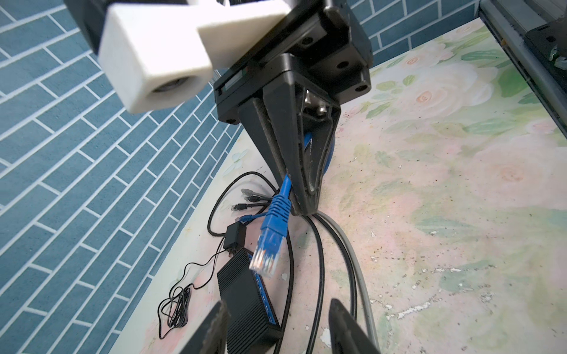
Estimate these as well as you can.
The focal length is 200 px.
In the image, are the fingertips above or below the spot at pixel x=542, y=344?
In the image, the fingertips are above the spot at pixel x=542, y=344.
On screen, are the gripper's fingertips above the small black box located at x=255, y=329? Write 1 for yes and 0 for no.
1.
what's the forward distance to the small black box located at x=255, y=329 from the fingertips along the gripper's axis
The gripper's remaining advance to be level with the small black box located at x=255, y=329 is 3.3 in.
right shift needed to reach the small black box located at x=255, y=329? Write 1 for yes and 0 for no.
0
